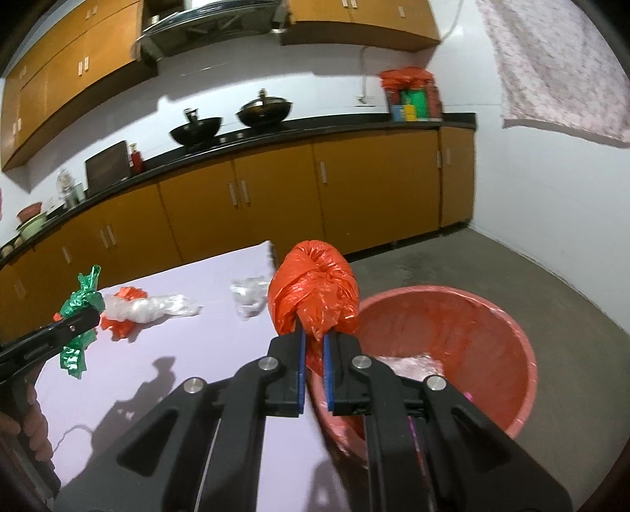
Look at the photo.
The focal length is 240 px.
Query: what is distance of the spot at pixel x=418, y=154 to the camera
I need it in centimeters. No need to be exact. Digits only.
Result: 118
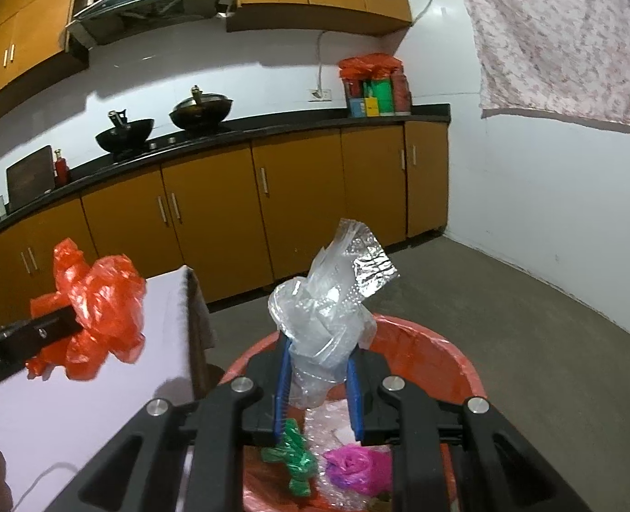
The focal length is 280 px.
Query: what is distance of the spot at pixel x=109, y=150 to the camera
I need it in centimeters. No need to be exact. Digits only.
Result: 100
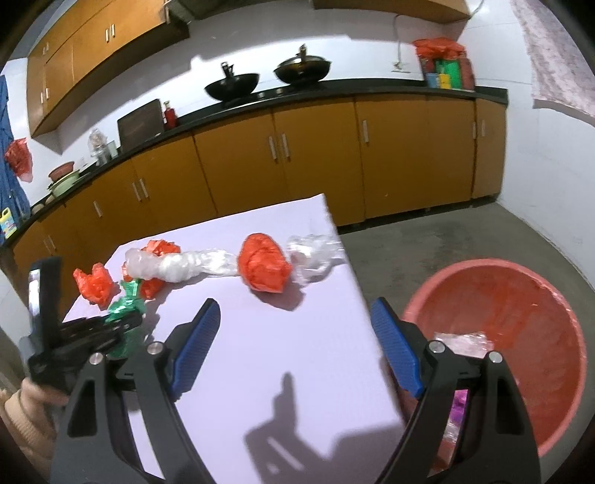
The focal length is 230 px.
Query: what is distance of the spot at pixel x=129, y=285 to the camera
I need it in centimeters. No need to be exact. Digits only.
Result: 26
